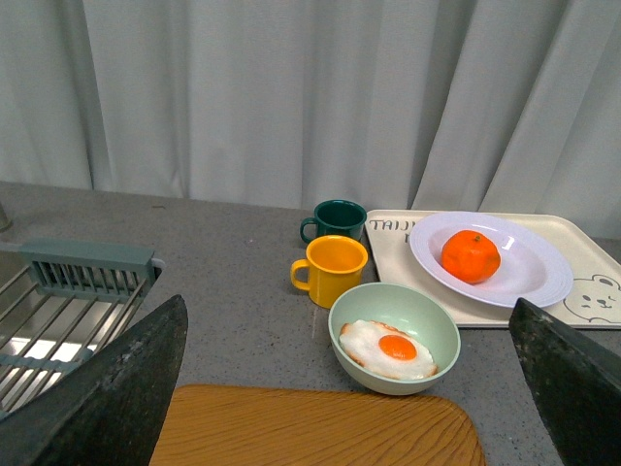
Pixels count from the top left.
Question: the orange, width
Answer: My estimate is 7.6 centimeters.

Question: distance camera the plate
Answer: Maybe 57.5 centimeters.

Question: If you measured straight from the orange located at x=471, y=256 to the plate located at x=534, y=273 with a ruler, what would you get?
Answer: Roughly 13.2 centimeters in a straight line.

